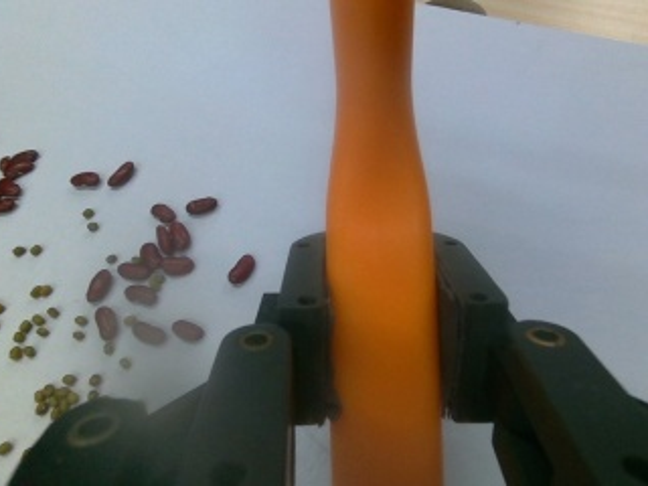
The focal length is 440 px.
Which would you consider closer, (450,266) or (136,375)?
(450,266)

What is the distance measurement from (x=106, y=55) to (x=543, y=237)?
289 millimetres

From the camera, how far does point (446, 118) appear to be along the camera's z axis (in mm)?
232

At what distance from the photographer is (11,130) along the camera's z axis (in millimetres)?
269

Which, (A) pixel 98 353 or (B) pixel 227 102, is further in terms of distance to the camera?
(B) pixel 227 102

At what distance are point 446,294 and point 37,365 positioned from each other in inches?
7.51

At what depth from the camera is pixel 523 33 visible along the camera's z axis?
0.838 ft

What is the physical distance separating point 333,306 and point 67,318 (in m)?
0.17

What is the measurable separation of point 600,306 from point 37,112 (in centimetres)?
32.4

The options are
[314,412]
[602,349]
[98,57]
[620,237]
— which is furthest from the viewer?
[98,57]

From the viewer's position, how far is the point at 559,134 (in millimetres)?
218

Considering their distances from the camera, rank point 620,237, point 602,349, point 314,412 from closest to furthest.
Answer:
point 314,412, point 602,349, point 620,237

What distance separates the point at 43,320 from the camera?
202 millimetres

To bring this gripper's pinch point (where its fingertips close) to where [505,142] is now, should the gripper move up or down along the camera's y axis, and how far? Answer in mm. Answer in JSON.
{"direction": "up", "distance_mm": 57}

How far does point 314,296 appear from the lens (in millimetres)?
81

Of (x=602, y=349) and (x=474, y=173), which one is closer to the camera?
(x=602, y=349)

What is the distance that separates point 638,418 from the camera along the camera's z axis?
2.01 inches

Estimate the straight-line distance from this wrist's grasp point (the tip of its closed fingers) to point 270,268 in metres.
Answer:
0.10

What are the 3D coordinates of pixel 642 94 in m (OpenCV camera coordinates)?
(0.166, -0.077, 0.223)

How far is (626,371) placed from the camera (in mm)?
163

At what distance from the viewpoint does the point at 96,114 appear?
26.7cm

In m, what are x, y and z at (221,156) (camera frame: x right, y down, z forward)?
(-0.055, -0.046, 0.239)

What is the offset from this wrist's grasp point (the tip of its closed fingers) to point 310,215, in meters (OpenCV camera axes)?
(-0.017, -0.020, 0.102)

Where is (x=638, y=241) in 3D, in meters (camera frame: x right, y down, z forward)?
(0.137, 0.000, 0.187)

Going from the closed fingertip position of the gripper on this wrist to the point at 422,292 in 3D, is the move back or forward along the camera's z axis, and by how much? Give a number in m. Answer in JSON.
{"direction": "back", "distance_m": 0.028}

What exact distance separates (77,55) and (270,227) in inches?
7.90

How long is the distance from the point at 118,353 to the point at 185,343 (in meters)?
0.03
